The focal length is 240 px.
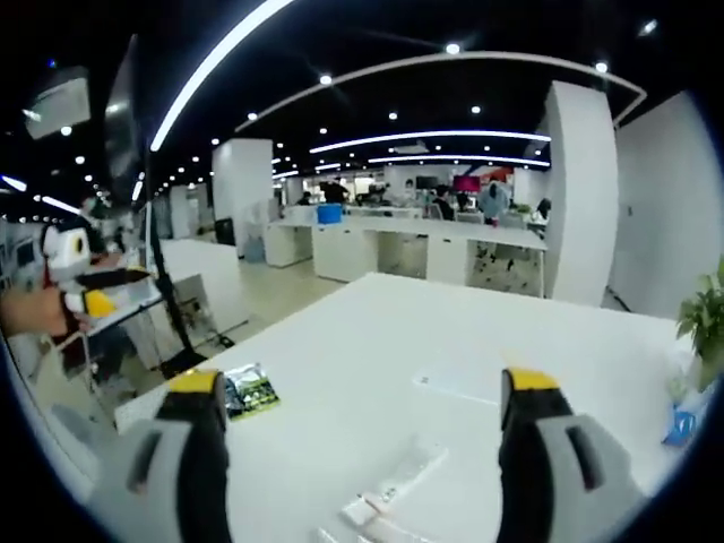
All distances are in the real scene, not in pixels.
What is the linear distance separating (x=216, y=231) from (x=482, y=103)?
548.9 centimetres

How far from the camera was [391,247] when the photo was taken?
3443 mm

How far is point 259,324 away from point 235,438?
192.4cm

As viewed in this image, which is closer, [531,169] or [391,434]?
[391,434]

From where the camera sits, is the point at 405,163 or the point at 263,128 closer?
the point at 263,128

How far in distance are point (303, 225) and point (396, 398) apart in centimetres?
298.2

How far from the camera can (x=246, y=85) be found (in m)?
2.141

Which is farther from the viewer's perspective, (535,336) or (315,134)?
(315,134)

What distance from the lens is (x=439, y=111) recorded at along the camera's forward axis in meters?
3.452

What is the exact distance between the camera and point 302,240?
3919mm

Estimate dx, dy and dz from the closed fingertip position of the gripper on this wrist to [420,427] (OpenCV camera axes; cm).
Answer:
(8.7, 22.2, 21.3)

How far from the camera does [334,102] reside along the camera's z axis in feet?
10.622

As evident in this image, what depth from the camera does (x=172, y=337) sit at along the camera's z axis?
4.450 feet

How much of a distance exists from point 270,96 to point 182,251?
2.514 metres

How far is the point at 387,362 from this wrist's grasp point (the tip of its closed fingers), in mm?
434

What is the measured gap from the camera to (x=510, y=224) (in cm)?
286.2

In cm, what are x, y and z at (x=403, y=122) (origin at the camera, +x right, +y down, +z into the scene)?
(80.9, -302.1, 417.2)

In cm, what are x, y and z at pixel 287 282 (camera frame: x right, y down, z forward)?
(-103.0, 17.7, 309.4)

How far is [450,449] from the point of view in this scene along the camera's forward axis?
28.3 cm

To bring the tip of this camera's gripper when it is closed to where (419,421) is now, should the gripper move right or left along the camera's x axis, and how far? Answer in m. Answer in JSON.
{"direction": "right", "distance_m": 0.088}

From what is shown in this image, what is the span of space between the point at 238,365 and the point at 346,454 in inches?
14.06

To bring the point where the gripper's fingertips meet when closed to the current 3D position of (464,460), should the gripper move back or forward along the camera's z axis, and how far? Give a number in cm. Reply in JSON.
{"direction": "forward", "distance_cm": 12.7}

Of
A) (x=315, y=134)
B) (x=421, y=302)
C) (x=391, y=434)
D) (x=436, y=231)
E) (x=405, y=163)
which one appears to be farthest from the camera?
(x=405, y=163)

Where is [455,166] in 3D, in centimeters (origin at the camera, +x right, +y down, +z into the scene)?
(234.7, -263.3, 537.4)

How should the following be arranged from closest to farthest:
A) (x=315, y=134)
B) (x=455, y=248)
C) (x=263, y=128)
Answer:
1. (x=455, y=248)
2. (x=263, y=128)
3. (x=315, y=134)

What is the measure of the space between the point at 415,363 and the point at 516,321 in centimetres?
39.0

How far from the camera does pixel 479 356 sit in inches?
19.97
